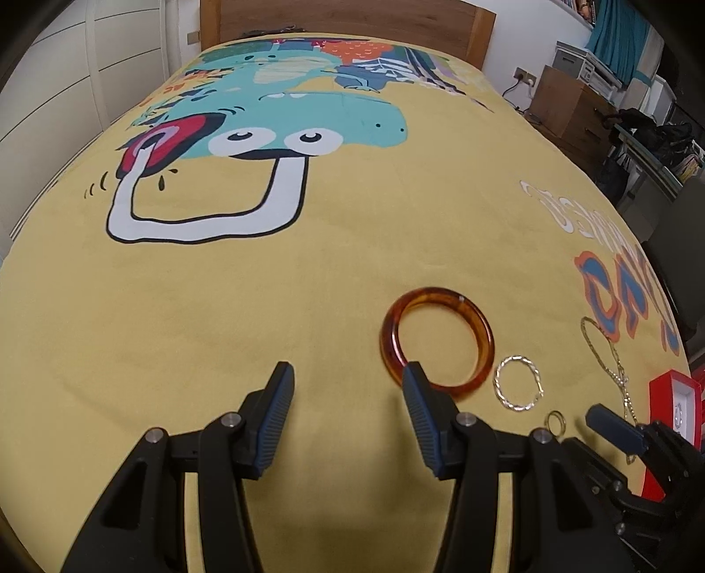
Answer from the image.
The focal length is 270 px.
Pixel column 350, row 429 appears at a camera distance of 131 millimetres.
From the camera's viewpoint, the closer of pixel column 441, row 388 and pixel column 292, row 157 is pixel column 441, row 388.
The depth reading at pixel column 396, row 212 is 216 millimetres.
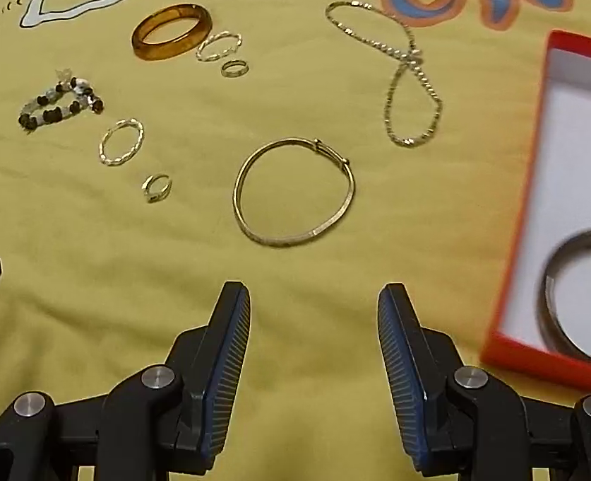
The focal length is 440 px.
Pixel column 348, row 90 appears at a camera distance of 270 millimetres.
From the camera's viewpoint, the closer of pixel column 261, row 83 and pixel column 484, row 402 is pixel column 484, row 402.
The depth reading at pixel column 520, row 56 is 265 millimetres.
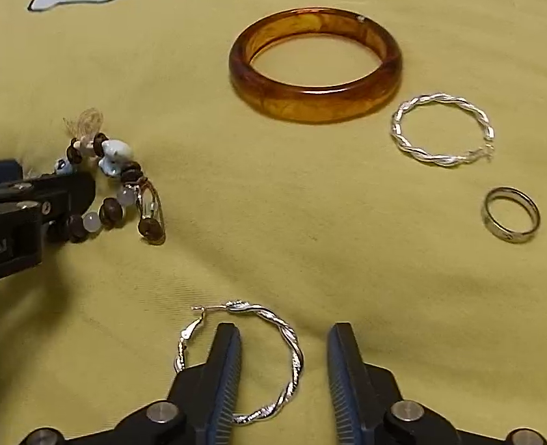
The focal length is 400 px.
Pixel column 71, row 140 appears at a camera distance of 160 millimetres.
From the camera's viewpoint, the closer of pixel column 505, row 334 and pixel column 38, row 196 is pixel column 505, row 334.
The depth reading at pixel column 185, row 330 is 113 millimetres.
